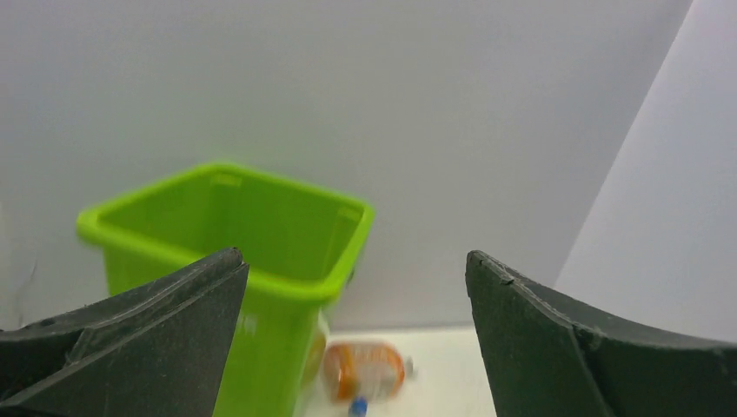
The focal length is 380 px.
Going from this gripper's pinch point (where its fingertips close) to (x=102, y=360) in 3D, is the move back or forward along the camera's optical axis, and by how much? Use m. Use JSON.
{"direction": "back", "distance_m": 0.080}

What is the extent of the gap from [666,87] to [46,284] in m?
1.28

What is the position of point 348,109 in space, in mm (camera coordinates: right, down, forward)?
(-32, -183, 659)

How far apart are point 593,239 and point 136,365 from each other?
1.07 metres

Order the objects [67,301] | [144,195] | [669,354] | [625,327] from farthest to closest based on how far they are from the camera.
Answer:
[67,301]
[144,195]
[625,327]
[669,354]

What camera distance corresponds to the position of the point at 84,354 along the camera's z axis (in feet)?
0.22

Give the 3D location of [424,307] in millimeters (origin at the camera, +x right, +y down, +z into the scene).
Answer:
(144, 235, 932)

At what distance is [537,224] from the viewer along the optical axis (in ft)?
3.01

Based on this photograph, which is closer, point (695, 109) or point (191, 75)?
point (191, 75)

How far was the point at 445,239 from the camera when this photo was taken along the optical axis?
855 mm

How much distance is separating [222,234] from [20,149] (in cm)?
31.0

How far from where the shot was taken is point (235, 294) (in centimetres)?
13.8

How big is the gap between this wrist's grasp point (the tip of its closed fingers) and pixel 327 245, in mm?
502

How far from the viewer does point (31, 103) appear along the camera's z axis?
526 millimetres

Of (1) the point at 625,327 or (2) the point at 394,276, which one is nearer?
(1) the point at 625,327

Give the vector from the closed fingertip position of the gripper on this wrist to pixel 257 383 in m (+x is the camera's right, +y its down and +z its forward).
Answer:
(-0.121, 0.180, 0.284)

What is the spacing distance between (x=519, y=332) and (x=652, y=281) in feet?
3.04

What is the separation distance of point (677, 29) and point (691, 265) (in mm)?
488

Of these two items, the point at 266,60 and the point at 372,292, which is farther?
the point at 372,292

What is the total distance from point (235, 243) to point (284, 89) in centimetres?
28.2

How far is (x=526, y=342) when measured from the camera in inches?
3.59

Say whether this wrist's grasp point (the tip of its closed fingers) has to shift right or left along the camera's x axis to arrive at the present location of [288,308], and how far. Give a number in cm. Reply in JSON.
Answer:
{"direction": "left", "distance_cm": 7.3}

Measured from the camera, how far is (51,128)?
1.790 feet

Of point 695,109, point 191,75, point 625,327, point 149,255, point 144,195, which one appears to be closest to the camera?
point 625,327

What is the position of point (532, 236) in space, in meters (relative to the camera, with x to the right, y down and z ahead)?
(0.412, 0.058, 0.930)

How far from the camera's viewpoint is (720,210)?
707 mm

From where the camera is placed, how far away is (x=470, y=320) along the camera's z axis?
1.00 meters
